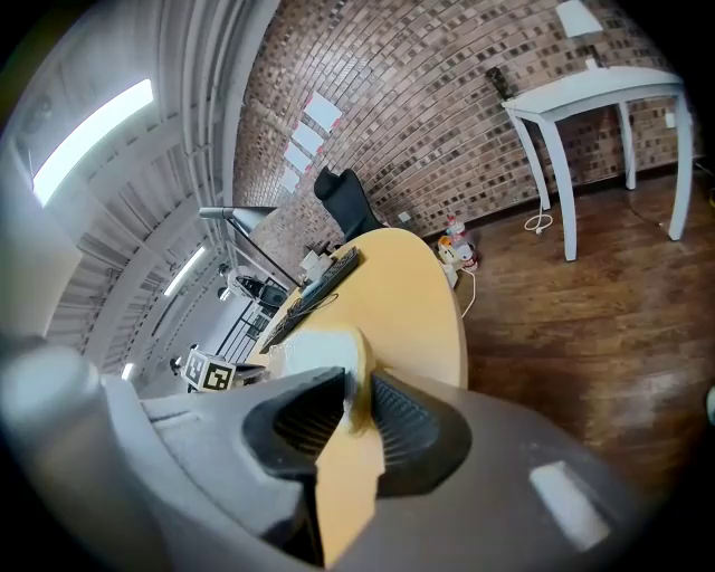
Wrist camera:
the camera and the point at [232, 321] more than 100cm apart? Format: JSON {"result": true}
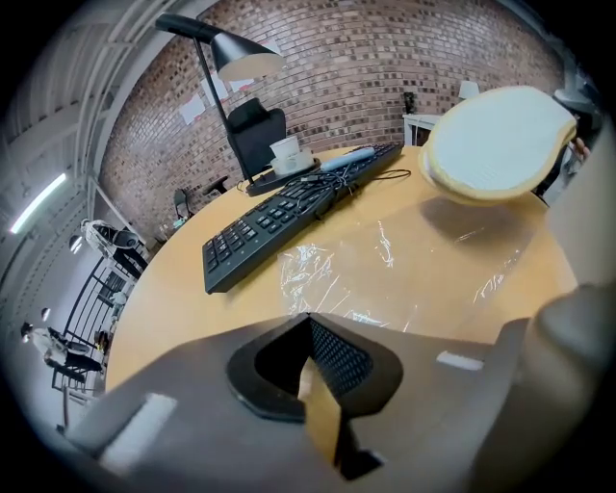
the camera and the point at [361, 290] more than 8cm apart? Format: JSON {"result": true}
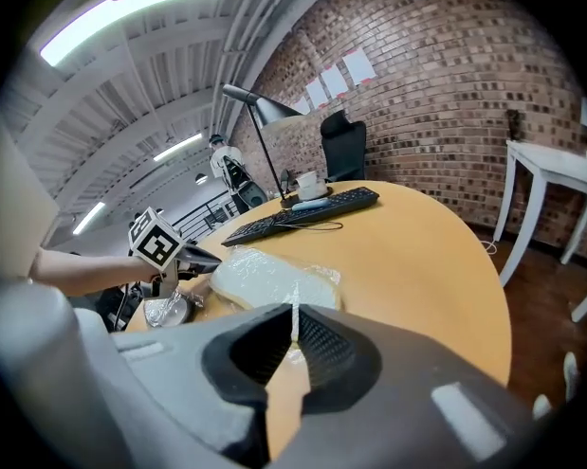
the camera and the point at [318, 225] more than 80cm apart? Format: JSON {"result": false}
